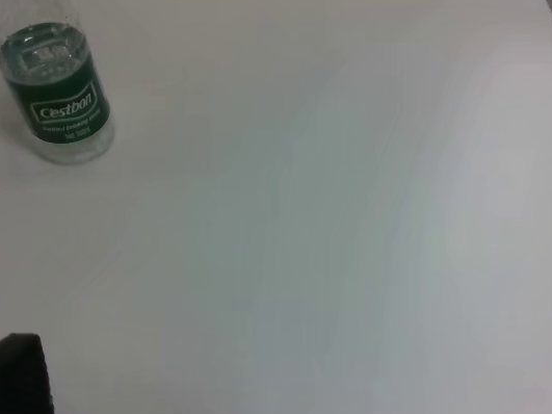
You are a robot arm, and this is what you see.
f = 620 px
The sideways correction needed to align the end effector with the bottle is 14 cm to the left.
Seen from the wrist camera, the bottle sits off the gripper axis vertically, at 4 cm up.
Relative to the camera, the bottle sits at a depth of 34 cm.
